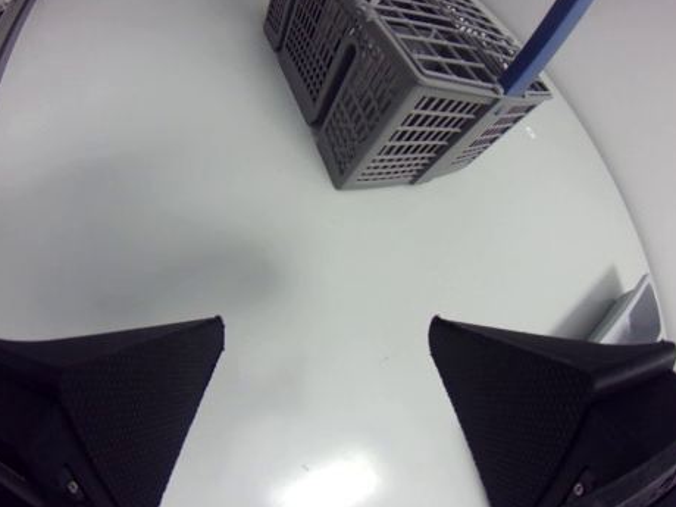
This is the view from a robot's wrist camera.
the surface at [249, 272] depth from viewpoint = 19.9 centimeters
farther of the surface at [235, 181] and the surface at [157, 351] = the surface at [235, 181]
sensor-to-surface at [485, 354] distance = 7.8 centimeters
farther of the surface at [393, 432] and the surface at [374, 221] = the surface at [374, 221]
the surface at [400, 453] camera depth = 19.1 centimeters
